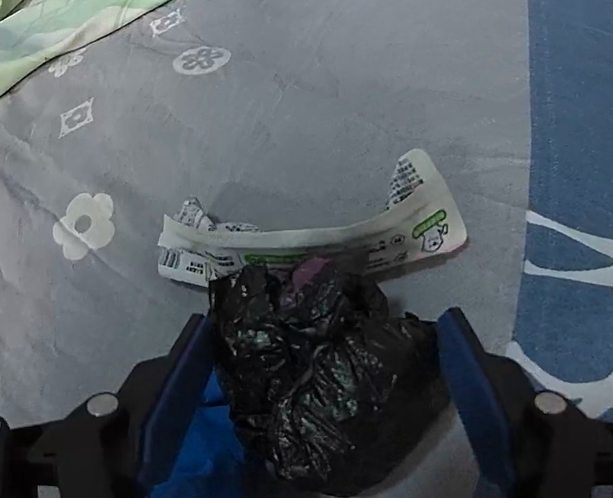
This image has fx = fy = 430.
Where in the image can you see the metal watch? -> Not visible
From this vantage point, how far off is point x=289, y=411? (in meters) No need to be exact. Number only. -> 0.11
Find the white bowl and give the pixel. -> Not in this picture
